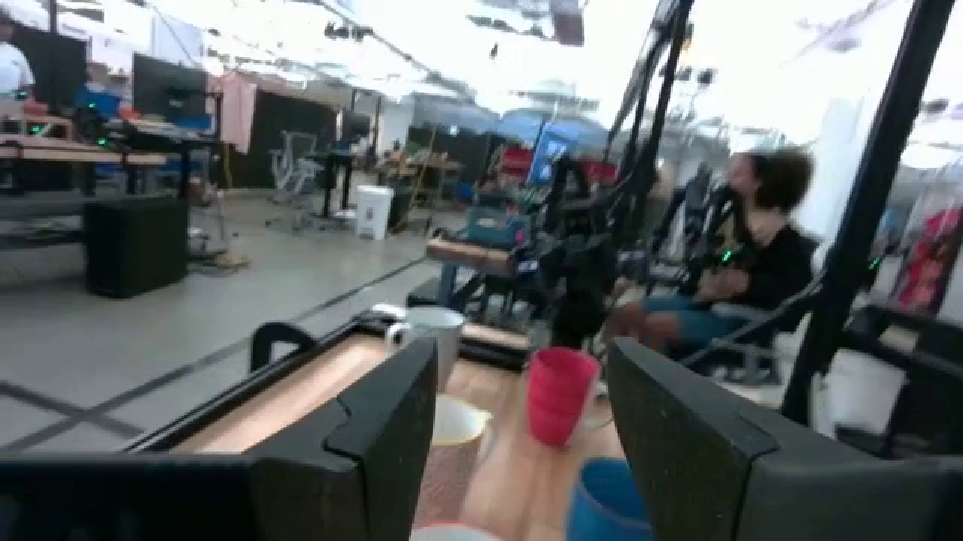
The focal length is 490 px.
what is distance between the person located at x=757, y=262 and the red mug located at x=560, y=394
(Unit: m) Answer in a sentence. The person and the red mug sit about 1.63 m from each other.
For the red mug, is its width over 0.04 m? Yes.
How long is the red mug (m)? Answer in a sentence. The maximum extent of the red mug is roughly 0.13 m.
